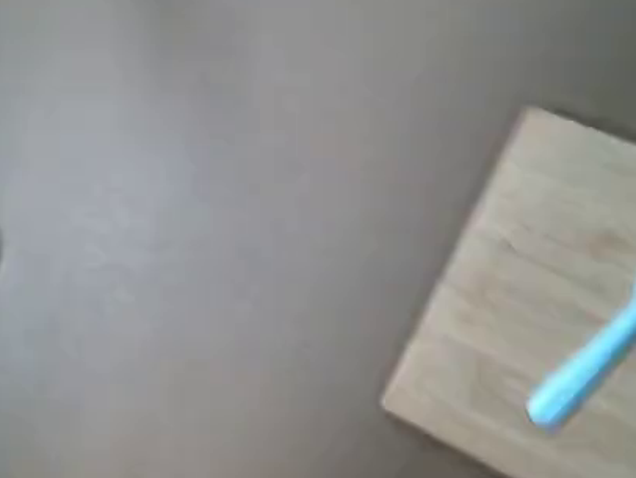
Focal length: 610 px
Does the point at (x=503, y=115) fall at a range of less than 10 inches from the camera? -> No.
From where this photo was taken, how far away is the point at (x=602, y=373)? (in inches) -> Approximately 16.5 inches.
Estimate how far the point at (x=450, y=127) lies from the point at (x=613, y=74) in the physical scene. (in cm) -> Straight line: 10.6 centimetres.
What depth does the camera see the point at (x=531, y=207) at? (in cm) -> Roughly 42.9 centimetres.
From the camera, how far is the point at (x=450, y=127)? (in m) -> Approximately 0.451 metres.
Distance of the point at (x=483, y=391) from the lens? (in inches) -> Roughly 17.5 inches from the viewpoint.
